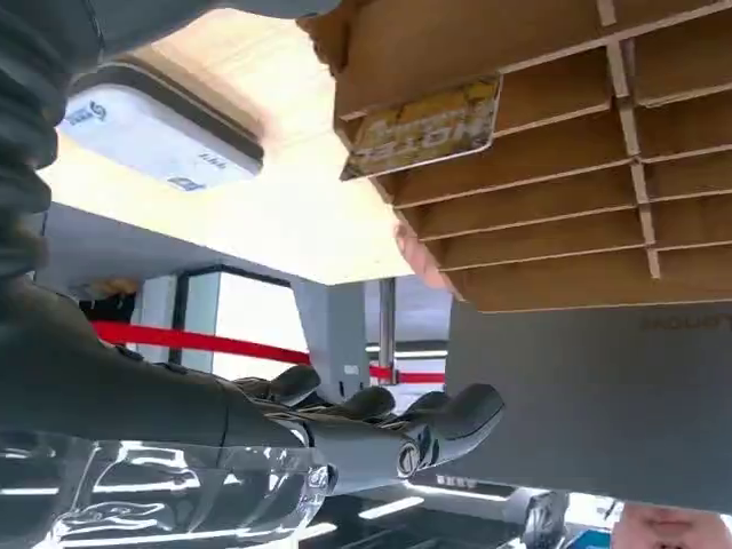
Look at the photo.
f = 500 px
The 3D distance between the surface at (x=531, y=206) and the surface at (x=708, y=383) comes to 19.9 centimetres.
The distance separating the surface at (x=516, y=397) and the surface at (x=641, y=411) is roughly 8.4 centimetres.
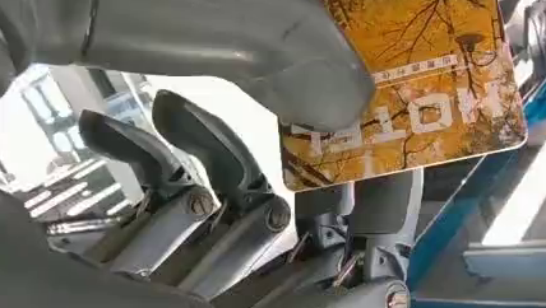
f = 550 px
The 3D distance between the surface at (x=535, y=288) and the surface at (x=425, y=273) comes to 58.7 centimetres.
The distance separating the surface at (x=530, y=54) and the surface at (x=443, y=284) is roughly 270.3 centimetres.
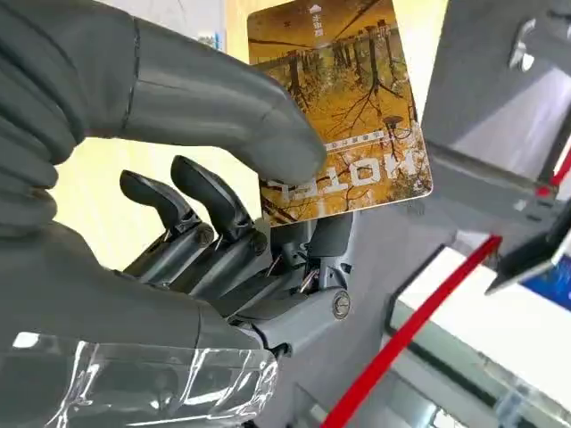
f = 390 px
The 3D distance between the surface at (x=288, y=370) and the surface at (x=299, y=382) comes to 25.0 centimetres.
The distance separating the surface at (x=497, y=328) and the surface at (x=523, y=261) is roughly 211.9 centimetres.
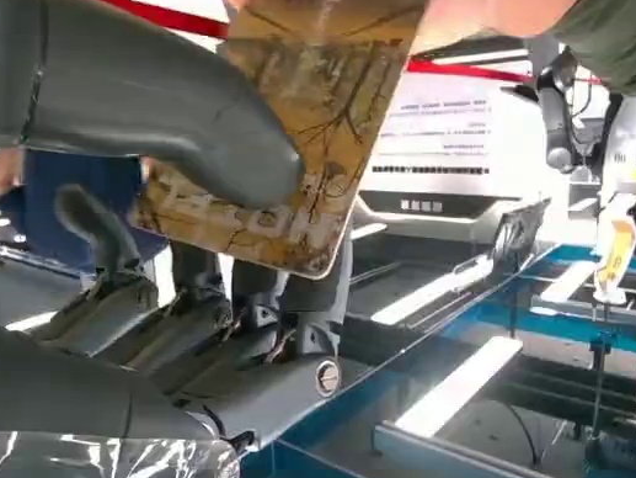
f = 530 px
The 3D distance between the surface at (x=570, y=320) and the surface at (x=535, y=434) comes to 131.9 centimetres.
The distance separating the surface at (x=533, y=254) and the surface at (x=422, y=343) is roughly 228.0 centimetres.
